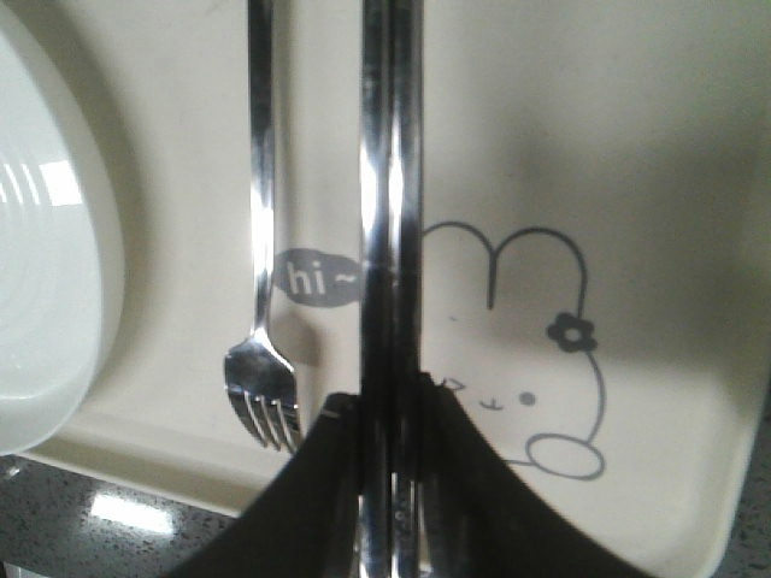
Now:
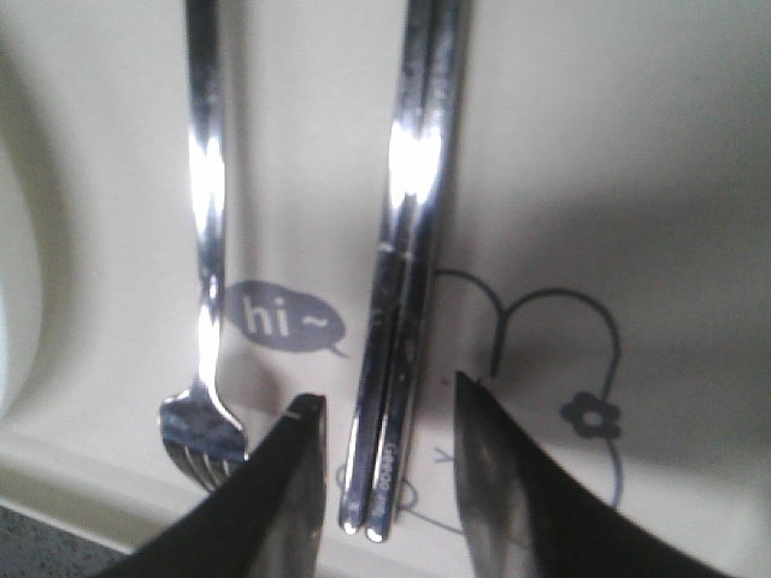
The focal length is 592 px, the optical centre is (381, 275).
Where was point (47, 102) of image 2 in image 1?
[134, 120]
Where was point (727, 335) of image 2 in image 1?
[667, 250]
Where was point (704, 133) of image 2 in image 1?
[626, 91]
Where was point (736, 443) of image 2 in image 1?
[689, 342]
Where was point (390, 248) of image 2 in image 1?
moved
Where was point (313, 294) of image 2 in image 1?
[344, 255]
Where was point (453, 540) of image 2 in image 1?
hidden
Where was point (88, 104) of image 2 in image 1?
[166, 118]
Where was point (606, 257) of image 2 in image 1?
[567, 197]
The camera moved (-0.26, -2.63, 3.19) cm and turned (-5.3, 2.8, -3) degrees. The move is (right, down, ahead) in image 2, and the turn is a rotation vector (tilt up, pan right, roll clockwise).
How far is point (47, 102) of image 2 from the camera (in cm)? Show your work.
Same point in image 1: (134, 120)
Lens distortion: small
Corrected for the turn = (134, 120) rotated by (5.3, -2.8, 3) degrees = (101, 41)
Disparity in y = 41 − 102 = -61 px
Pixels from centre = 41 − 275 = -234 px
Depth = (focal length × move down − pixels from centre × move ahead) / disparity = (592 × (-2.63) − (-234) × 3.19) / (-61) = (-1556.96 − (-746.46)) / (-61) = -810.5 / (-61) = 13.3 cm
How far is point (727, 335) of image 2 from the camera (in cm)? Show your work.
Same point in image 1: (667, 250)
Lens distortion: small
Corrected for the turn = (667, 250) rotated by (5.3, -2.8, 3) degrees = (636, 210)
Disparity in y = 210 − 335 = -125 px
Pixels from centre = 210 − 275 = -65 px
Depth = (focal length × move down − pixels from centre × move ahead) / disparity = (592 × (-2.63) − (-65) × 3.19) / (-125) = (-1556.96 − (-207.35)) / (-125) = -1349.61 / (-125) = 10.8 cm
